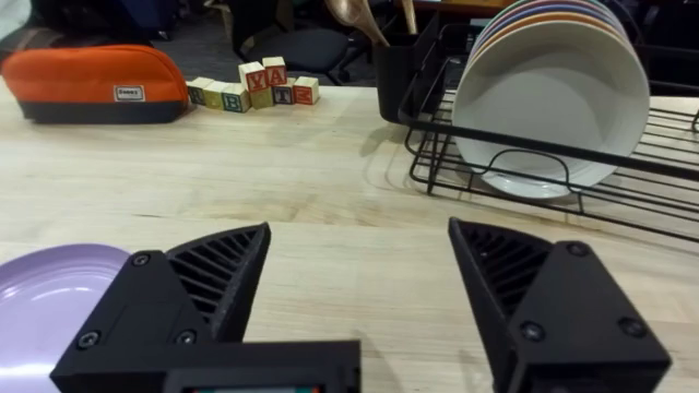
Tell me: the surface at (76, 81) or the surface at (160, 233), which is nearer the camera?
Answer: surface at (160, 233)
Give me the range from the camera to the dark holder at (395, 75). Answer in cm. Leave out the unit.
Answer: 45.6
Tell me how far into the scene the surface at (269, 124) sits, measured from the camera. Answer in cm. Leave out the unit.
Answer: 55.5
Checking: how far is the surface at (102, 254) from my camera right now? Answer in cm. Leave out the unit.
Answer: 35.0
Assess if the surface at (299, 59) is at a larger distance from the camera than the surface at (659, 104). (yes/no)
Answer: Yes.
the depth at the surface at (434, 254)? Answer in cm. Leave out the unit.
Answer: 37.3
